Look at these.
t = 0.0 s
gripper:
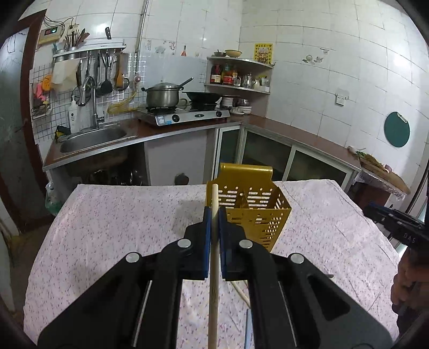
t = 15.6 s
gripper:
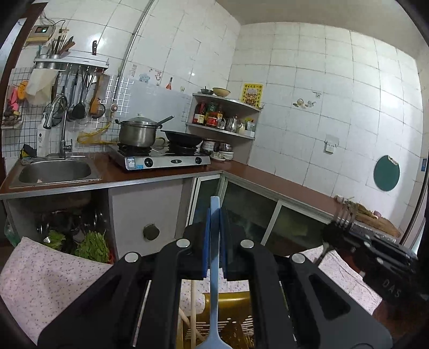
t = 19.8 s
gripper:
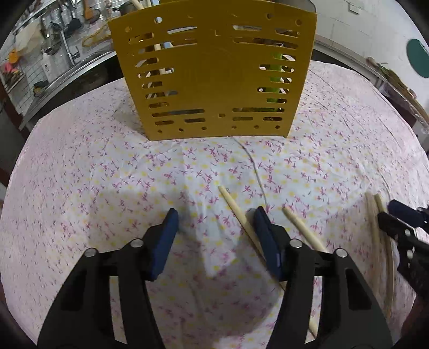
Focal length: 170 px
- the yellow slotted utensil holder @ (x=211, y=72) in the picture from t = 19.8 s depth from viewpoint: 11 cm
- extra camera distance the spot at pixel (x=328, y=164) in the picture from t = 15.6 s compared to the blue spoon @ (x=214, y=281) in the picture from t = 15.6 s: 122 cm
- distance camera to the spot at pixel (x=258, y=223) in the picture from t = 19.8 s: 11 cm
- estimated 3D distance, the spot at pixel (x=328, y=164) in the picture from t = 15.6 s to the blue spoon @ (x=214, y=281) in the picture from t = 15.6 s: 165 cm
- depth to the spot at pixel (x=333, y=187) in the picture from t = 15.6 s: 129 cm
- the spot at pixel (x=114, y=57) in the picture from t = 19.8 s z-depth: 55 cm
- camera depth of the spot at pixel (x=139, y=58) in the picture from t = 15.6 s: 100 cm
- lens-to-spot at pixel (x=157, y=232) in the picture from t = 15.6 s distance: 106 cm
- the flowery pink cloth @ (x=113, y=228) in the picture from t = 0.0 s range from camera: 32 cm
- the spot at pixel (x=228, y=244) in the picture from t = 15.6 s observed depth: 8 cm
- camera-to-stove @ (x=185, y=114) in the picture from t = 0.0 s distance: 109 cm
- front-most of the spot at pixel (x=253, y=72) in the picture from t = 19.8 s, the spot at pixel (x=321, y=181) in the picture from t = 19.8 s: the spot at pixel (x=253, y=72) in the picture from t = 19.8 s
